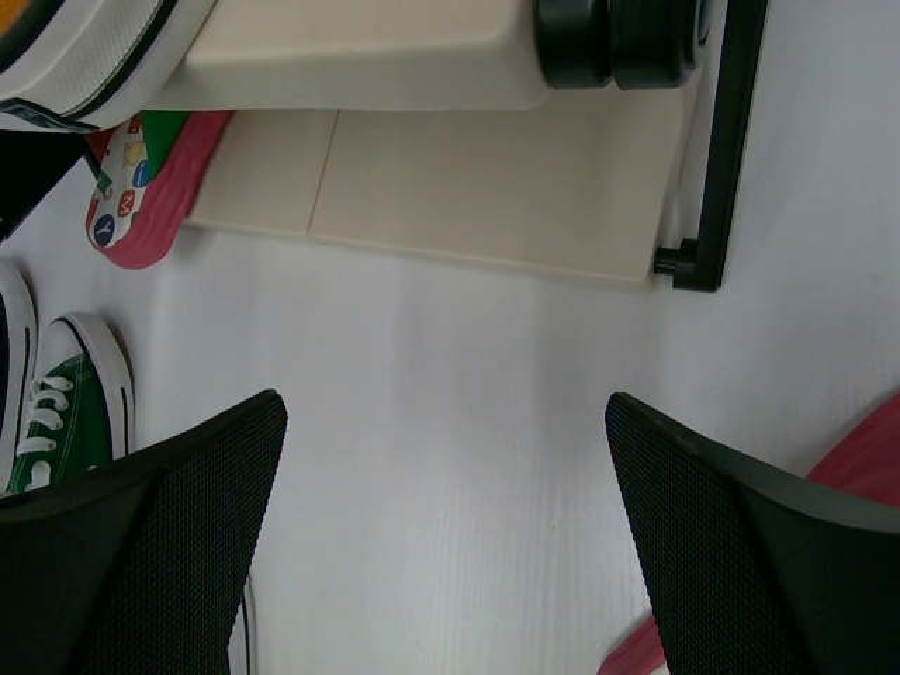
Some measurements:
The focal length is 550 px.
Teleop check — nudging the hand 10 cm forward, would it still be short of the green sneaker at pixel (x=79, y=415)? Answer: yep
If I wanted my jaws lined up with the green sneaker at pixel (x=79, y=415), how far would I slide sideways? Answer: left 30.1 cm
